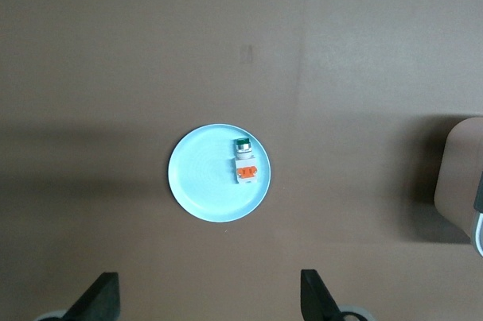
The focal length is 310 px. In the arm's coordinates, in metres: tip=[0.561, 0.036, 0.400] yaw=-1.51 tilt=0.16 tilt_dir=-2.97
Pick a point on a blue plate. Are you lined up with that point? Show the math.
Blue plate: at (202, 179)
Where the gripper would land: (221, 142)
Error right in the picture ~ -0.036 m
Error up in the picture ~ -0.070 m
Picture right, in the arm's axes = (cos(yaw), sin(yaw)) = (cos(-1.51), sin(-1.51)) = (0.061, -0.998)
Picture up, in the arm's axes = (-sin(yaw), cos(yaw)) = (0.998, 0.061)
Move = error right * picture right + error up * picture up = -0.036 * (0.061, -0.998) + (-0.070) * (0.998, 0.061) = (-0.072, 0.032) m
New position = tip + move = (0.561, 0.036) + (-0.072, 0.032) = (0.489, 0.068) m
Distance to move = sqrt((-0.072)**2 + 0.032**2) = 0.079 m
Lined up (within 0.02 m)? 0.079 >= 0.02, so no
